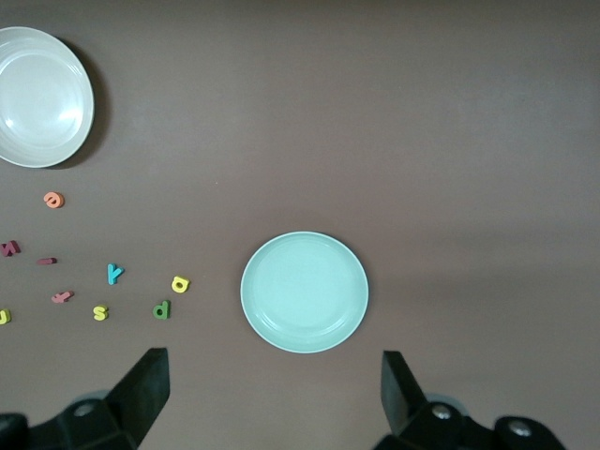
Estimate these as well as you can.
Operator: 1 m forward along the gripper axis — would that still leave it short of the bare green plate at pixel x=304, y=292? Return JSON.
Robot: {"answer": false}
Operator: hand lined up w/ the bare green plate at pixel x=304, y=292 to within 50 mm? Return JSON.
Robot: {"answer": false}
